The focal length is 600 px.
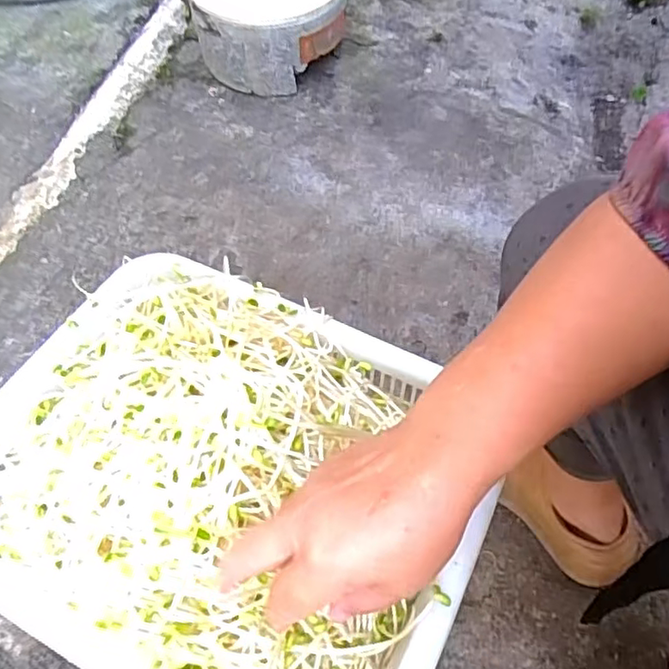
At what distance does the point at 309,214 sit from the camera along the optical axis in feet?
3.287

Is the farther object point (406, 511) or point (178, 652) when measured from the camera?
point (178, 652)

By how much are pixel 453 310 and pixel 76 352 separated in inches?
22.68

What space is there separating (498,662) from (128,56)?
1.281 metres

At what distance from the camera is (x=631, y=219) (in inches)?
11.23

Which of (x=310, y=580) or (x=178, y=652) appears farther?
(x=178, y=652)

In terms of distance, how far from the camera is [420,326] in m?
0.879

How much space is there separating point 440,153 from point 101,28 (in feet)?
2.740

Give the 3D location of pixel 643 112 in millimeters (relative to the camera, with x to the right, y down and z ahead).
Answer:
(645, -464, 1202)

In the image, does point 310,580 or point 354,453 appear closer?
point 310,580

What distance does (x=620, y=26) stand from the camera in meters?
1.444

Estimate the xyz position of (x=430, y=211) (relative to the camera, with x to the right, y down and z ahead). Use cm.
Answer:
(16.5, -21.2, 101.4)

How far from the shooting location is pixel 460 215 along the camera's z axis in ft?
3.305

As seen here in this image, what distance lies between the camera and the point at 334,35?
1151 mm

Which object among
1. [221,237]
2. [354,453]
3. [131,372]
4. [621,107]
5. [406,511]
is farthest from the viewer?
[621,107]

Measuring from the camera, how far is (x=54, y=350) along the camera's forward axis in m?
0.469

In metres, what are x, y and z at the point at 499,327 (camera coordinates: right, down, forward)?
(0.084, -0.004, 0.300)

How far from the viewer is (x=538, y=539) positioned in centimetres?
69.9

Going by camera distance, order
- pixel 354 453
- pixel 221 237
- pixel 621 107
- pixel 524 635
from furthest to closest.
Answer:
pixel 621 107, pixel 221 237, pixel 524 635, pixel 354 453

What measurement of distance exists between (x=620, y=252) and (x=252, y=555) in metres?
0.233

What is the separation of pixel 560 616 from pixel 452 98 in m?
0.943

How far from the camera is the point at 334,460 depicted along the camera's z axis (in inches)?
12.40

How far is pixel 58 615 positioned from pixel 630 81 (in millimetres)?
1465
